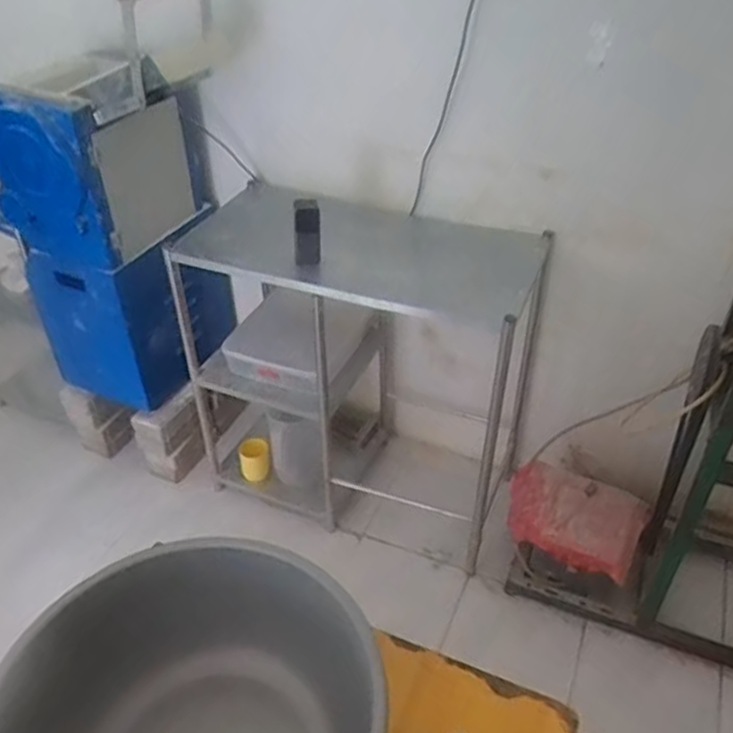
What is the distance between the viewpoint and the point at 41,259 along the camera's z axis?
1629mm

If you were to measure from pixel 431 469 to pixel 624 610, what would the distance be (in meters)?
0.685

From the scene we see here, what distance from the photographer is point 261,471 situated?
191.1 centimetres

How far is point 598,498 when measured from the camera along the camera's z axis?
1.617 meters

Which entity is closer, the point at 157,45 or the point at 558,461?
the point at 157,45

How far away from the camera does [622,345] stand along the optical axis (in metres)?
1.692

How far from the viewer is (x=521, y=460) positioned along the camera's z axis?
1926mm

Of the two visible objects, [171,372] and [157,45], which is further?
[171,372]

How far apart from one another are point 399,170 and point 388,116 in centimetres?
12.5

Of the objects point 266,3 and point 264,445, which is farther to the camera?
point 264,445

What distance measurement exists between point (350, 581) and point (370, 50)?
1326 mm

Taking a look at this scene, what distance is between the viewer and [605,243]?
4.893ft

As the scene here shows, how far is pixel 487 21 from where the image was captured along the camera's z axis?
1247 mm

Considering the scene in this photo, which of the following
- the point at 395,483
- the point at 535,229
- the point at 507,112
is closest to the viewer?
the point at 507,112

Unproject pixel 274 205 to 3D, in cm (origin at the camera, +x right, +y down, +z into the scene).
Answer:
(-21.6, -37.8, 164.3)

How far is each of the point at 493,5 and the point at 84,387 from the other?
54.00 inches

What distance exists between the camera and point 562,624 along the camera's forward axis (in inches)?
66.56

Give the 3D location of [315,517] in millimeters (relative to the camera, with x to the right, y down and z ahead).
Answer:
(-137, 408, 1894)

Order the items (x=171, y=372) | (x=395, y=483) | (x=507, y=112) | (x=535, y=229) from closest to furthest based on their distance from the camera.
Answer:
(x=507, y=112) → (x=535, y=229) → (x=171, y=372) → (x=395, y=483)

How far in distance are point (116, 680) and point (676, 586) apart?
156.5 centimetres

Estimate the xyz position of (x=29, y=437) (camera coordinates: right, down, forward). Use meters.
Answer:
(-1.008, 0.214, 2.105)

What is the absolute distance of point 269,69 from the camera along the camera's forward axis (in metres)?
1.546

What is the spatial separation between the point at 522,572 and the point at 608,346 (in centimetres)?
58.6
